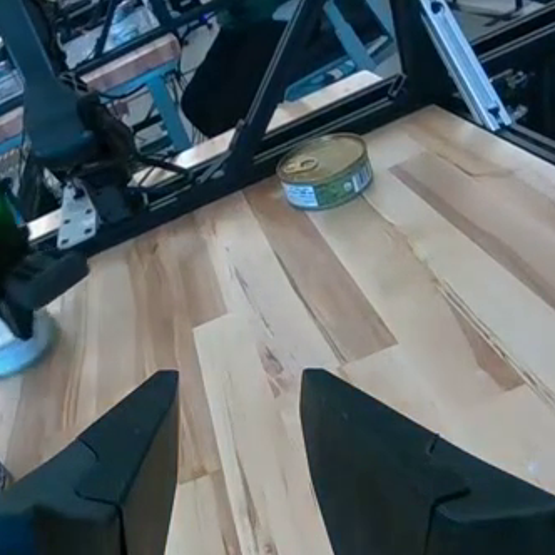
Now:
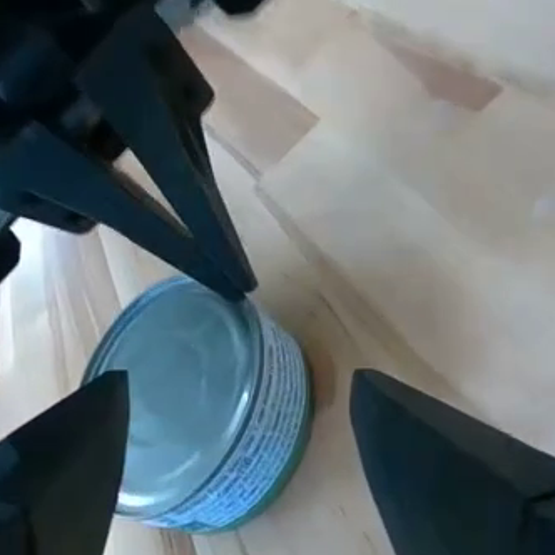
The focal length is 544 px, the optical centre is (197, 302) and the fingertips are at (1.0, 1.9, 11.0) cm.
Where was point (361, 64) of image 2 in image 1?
[435, 318]
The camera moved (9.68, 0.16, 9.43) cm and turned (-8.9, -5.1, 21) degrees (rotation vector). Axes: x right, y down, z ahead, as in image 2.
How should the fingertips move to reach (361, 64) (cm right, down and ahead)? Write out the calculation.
Match in image 1: (435, 318)
Lens distortion: small
Without the rotation = (435, 318) rotated by (8.9, 5.1, -21) degrees = (473, 132)
Parallax in x = 473 - 361 = 112 px
Pixels from centre = 473 - 197 = 276 px
Depth = (focal length × move right - pixels from centre × move ahead) / parallax = (544 × 9.68 - 276 × 9.43) / 112 = (5265.92 - 2602.68) / 112 = 2663.24 / 112 = 23.8 cm
Right of the camera ≈ 7.3 cm
Down from the camera ≈ -10.5 cm
From the fingertips = (right, down, depth) - fingertips = (7.3, -10.5, 23.8) - (1.0, 1.9, 11.0) = (6.3, -12.4, 12.8) cm
If I closed now, would that point be between the fingertips? no
